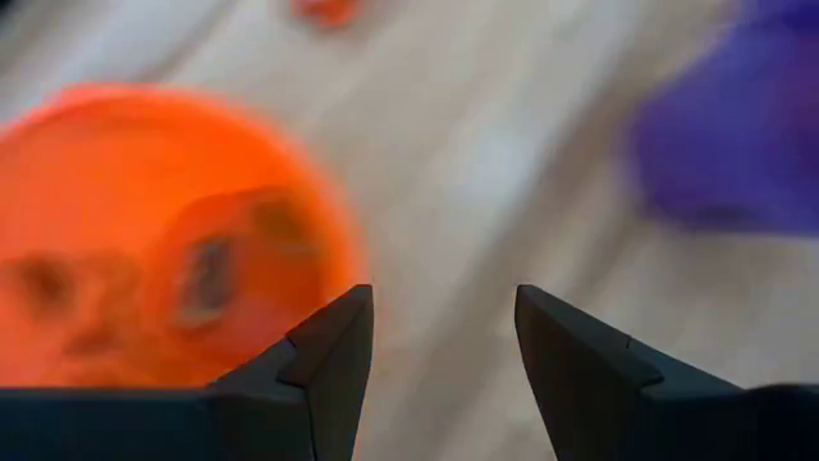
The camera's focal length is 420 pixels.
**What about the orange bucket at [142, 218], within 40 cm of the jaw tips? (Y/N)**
Y

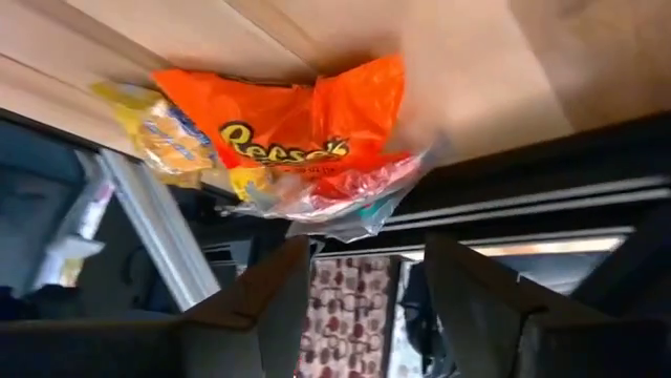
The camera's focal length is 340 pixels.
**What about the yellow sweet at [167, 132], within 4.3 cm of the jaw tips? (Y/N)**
N

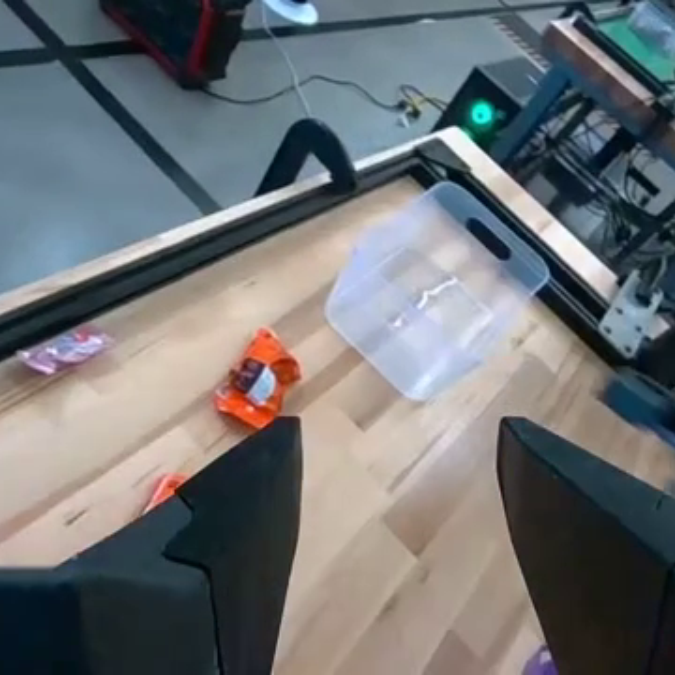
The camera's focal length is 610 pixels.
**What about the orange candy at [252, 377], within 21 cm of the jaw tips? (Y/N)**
N

